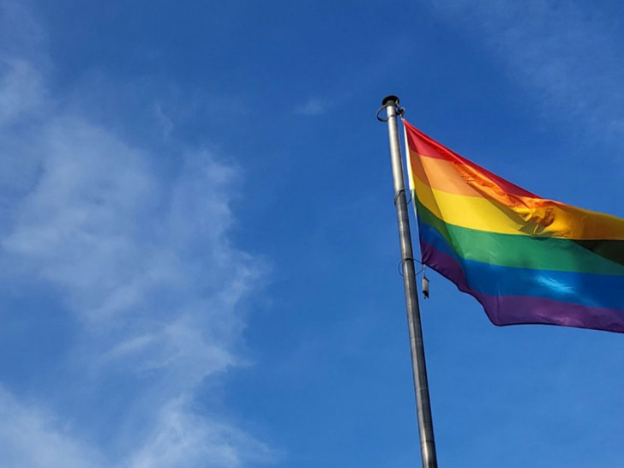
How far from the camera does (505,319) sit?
15.2m

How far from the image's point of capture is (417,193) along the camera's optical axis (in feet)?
50.0

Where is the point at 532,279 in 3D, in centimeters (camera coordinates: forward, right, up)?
(1612, 438, -89)

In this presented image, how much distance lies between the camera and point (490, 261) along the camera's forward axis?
15.9m

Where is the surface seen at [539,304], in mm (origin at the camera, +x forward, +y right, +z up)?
(15711, 4397, -1366)

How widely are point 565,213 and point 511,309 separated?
105 inches

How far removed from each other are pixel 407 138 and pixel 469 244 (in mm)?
2509

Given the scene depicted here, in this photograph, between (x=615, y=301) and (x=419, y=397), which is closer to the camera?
(x=419, y=397)

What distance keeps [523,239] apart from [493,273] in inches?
45.6

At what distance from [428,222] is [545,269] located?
116 inches

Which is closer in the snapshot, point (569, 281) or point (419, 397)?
point (419, 397)

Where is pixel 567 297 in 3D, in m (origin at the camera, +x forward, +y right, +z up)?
(15.92, 5.01, -1.25)

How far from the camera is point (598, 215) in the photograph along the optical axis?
16672 mm

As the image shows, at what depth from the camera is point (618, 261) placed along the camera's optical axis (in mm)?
16547

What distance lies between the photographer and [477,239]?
16047 mm

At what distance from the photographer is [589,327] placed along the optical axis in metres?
15.6

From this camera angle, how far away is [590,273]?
53.8 feet

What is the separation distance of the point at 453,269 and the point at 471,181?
247 cm

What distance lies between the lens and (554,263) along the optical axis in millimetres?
16422

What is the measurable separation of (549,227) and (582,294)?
155cm
